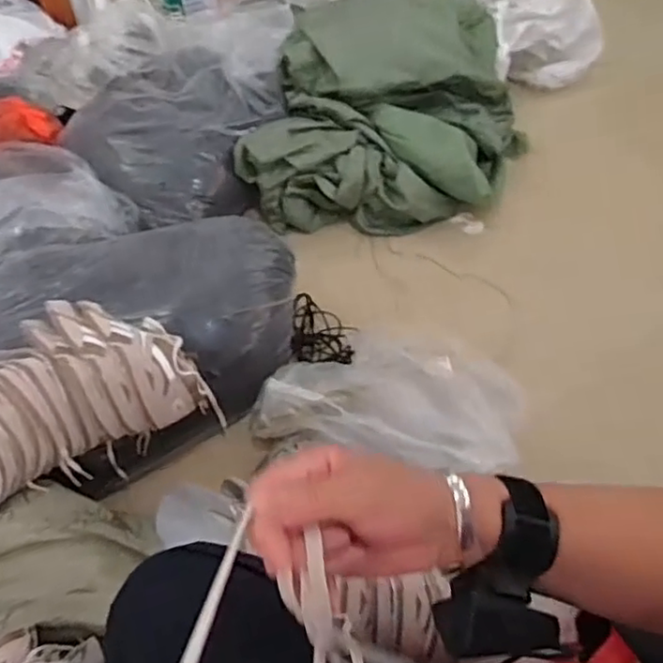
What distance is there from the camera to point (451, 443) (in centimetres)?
94.4

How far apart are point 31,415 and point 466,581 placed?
0.645m

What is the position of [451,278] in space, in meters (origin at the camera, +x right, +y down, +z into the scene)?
(0.233, -0.104, 1.254)

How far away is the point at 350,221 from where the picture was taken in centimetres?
134.8

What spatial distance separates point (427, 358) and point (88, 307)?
560 millimetres

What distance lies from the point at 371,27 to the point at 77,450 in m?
1.098

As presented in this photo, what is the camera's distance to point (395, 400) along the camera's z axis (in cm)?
97.6

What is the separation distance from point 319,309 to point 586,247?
34.31 inches

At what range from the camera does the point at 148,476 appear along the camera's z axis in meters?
0.988

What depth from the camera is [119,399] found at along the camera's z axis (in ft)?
2.763

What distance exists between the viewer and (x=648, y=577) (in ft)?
1.217

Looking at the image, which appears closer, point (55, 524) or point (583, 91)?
point (55, 524)

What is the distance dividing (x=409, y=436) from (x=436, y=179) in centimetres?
60.0

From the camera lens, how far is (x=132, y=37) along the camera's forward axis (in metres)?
1.643

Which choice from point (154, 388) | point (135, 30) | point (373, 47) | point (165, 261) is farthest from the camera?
point (135, 30)

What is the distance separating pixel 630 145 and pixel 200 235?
1.038m

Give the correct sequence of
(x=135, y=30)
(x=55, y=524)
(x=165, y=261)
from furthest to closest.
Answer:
(x=135, y=30), (x=165, y=261), (x=55, y=524)

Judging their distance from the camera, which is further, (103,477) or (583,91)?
(583,91)

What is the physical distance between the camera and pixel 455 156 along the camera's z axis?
128.8cm

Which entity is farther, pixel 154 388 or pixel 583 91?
pixel 583 91

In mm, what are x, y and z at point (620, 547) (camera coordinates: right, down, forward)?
(169, 127, 379)

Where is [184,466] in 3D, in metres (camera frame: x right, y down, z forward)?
(-0.232, 0.212, 1.009)

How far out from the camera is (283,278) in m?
1.067
